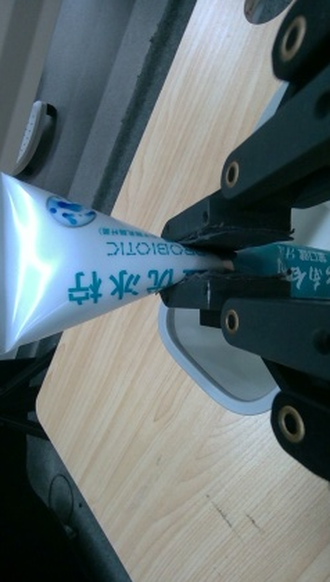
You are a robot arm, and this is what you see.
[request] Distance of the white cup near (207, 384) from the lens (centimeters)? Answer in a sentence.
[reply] The camera is separated from the white cup near (207, 384) by 14.3 cm.
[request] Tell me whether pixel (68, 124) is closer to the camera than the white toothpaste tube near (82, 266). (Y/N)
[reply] N
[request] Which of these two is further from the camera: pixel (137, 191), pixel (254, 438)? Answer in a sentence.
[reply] Comparing how far pixel (137, 191) and pixel (254, 438) are from the camera, the farther is pixel (137, 191).
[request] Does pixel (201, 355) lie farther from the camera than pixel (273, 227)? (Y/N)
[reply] Y
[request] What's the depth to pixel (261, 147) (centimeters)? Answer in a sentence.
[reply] From the viewpoint of this photo, pixel (261, 147) is 6.2 cm away.
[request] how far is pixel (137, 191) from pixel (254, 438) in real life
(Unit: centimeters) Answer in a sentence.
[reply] distance from pixel (254, 438) to pixel (137, 191) is roughly 27.0 cm
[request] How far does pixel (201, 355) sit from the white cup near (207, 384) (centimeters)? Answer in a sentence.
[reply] The distance separating the white cup near (207, 384) and pixel (201, 355) is roughly 2.4 cm.
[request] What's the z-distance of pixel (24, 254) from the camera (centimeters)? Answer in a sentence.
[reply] From the viewpoint of this photo, pixel (24, 254) is 6.3 cm away.
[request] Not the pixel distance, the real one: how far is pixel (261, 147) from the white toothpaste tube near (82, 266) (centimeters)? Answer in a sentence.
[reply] The real-world distance between pixel (261, 147) and the white toothpaste tube near (82, 266) is approximately 4.6 cm.
